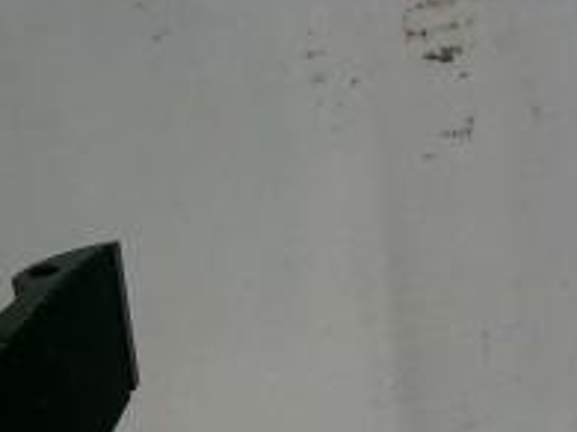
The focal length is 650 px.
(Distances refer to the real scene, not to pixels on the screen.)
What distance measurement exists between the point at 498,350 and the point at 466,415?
0.112 feet

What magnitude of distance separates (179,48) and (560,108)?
0.540 ft

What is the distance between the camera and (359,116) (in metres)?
0.274

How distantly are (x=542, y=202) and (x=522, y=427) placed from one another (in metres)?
0.106

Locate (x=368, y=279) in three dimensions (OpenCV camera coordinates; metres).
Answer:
(0.036, 0.028, 0.283)

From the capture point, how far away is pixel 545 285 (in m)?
0.279

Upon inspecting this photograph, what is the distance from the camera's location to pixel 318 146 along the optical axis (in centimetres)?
27.7

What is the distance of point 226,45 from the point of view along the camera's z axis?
0.273 metres

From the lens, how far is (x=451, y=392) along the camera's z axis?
0.288 m

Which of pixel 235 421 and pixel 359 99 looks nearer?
pixel 359 99

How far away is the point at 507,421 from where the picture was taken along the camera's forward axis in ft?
0.947

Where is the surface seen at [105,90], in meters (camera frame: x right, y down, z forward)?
(-0.075, -0.052, 0.279)

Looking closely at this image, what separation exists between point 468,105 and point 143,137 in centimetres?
13.9

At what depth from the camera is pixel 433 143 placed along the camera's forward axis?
274 mm

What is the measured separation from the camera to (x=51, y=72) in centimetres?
27.9

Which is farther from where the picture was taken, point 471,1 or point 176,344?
point 176,344

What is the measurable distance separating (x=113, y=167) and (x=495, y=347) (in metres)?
0.186

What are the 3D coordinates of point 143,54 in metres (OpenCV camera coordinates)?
(-0.059, -0.067, 0.276)

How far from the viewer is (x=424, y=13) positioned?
0.267 metres
